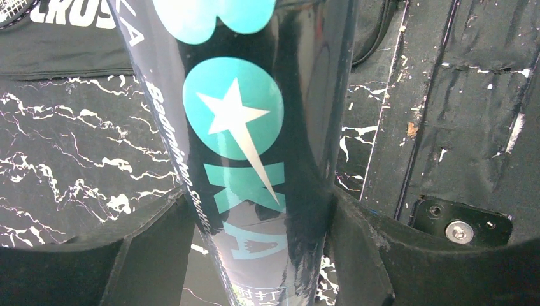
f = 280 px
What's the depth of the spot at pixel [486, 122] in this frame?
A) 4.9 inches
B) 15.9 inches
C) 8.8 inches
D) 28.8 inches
C)
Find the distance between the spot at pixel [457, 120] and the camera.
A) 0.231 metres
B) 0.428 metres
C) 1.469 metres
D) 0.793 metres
A)
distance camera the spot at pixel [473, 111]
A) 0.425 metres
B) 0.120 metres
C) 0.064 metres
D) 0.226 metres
D)
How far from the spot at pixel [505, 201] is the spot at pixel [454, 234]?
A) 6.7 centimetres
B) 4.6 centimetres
B)
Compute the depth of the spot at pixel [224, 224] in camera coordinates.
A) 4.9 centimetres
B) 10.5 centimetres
B)
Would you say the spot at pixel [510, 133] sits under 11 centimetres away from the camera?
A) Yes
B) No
B)
